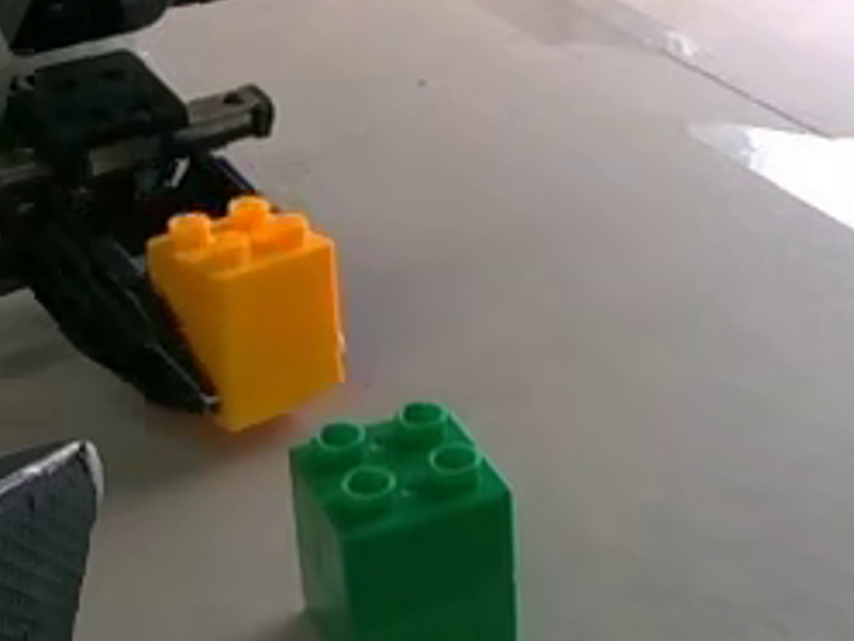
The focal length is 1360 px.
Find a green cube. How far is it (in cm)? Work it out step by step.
Position in the image: (401, 508)
Edge pixels: (303, 576), (511, 527)
Apparent size = sqrt((511 - 303)^2 + (576 - 527)^2) = 214 px
Real size ≈ 3.9 cm
Distance from the camera = focal length * real size / apparent size = 1360 * 3.9 / 214 = 24.8 cm
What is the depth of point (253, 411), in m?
0.307
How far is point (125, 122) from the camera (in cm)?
32.9
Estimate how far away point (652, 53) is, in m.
0.542
